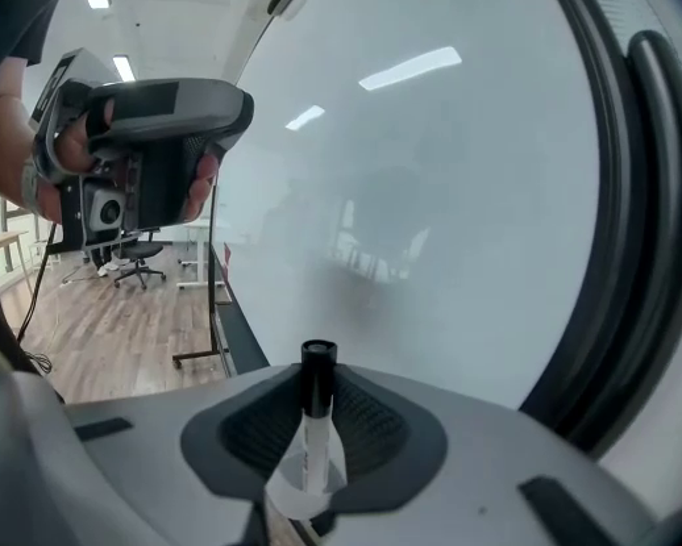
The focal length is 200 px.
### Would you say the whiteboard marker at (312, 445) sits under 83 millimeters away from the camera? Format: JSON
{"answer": false}

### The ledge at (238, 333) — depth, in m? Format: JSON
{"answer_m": 0.338}

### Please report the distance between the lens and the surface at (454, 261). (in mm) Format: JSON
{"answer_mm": 96}

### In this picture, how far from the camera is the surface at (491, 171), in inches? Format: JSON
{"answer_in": 3.0}

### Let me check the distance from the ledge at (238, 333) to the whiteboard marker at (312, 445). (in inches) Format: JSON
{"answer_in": 11.4}

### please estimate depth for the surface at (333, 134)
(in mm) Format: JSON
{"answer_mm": 166}

